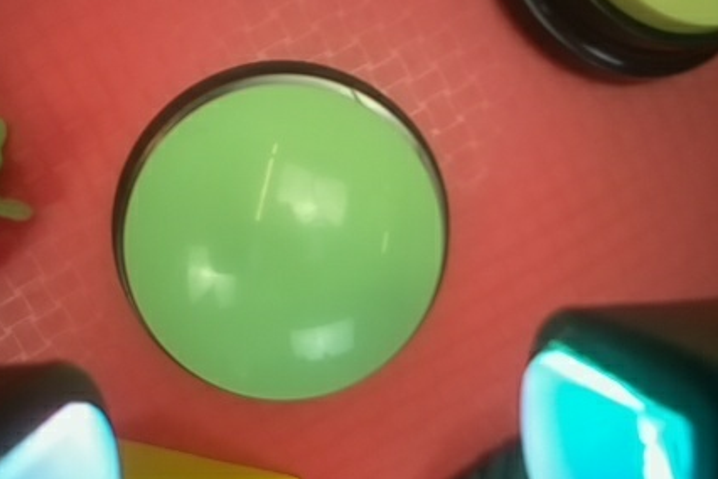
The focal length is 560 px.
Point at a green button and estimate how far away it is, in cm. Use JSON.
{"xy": [283, 226], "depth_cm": 12.1}
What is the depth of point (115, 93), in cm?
14.7
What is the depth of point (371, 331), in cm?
12.5
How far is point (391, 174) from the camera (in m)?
0.12
